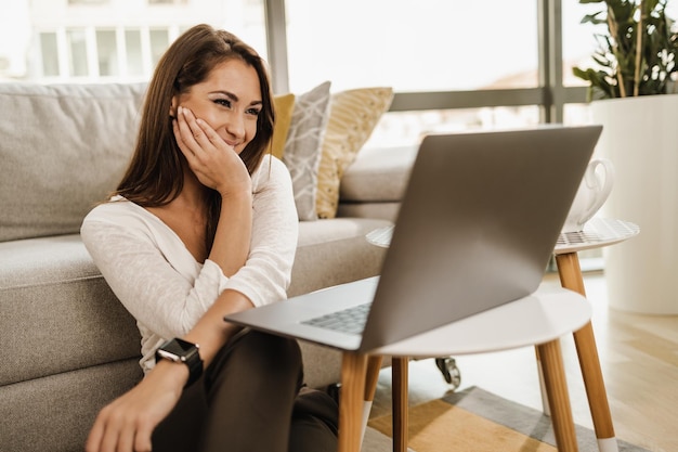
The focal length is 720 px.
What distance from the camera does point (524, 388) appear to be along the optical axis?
1986mm

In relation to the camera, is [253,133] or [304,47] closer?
[253,133]

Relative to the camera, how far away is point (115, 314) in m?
1.51

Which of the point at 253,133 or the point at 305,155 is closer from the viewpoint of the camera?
the point at 253,133

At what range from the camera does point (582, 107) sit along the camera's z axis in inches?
139

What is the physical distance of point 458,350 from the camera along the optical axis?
2.46ft

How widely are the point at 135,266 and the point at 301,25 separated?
2.13 meters

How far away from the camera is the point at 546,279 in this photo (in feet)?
10.8

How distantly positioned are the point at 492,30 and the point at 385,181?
1.67 meters

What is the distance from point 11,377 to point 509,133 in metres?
1.11

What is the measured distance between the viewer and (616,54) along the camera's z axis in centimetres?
269

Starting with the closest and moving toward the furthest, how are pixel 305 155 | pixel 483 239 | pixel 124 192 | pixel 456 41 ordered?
1. pixel 483 239
2. pixel 124 192
3. pixel 305 155
4. pixel 456 41

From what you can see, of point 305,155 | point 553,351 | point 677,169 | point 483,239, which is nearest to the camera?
point 483,239

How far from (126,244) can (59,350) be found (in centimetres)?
43

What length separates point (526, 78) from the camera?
3514mm

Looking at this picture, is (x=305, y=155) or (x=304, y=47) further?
(x=304, y=47)

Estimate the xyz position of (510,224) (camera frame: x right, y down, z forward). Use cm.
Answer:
(20, 0, 85)

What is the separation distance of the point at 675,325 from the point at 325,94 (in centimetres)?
146

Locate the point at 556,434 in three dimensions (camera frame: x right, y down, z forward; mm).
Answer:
(308, 295, 1025)

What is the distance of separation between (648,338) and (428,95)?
1391mm

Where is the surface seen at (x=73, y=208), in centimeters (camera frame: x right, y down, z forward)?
(-71, -5, 194)

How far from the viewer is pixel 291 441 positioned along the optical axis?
3.51 ft

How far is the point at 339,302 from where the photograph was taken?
0.94 metres
